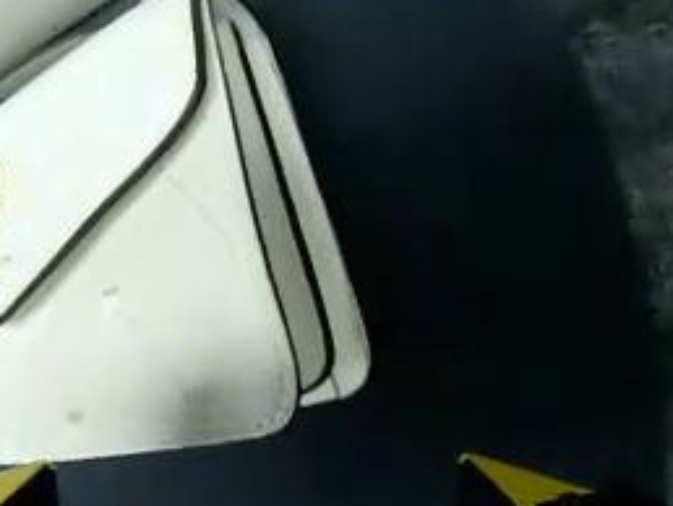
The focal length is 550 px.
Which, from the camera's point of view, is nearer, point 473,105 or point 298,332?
point 298,332

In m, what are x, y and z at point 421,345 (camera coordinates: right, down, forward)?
(0.027, 0.029, 0.173)

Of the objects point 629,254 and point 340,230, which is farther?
point 340,230

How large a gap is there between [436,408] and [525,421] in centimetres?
2.9

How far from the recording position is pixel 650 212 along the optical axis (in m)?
0.15

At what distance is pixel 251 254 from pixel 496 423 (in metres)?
0.10

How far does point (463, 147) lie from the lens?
0.17 m

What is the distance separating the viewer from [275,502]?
0.19m

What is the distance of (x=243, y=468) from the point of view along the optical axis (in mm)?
193

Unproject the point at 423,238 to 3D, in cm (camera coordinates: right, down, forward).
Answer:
(2.8, -0.5, 17.4)

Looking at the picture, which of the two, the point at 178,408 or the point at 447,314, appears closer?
the point at 178,408

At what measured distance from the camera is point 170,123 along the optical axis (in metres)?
0.13

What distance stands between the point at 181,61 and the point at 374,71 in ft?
0.23

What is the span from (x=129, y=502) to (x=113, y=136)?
0.16m

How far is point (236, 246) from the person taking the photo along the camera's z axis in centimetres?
12.5

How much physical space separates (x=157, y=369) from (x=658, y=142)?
160 mm

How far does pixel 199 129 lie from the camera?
0.430 ft

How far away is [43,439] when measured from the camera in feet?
0.48

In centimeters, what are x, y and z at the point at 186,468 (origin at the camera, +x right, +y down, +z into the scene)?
(-5.8, 8.6, 20.1)

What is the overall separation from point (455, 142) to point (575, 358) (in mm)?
77

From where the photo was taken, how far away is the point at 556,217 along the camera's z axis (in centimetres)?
16.0
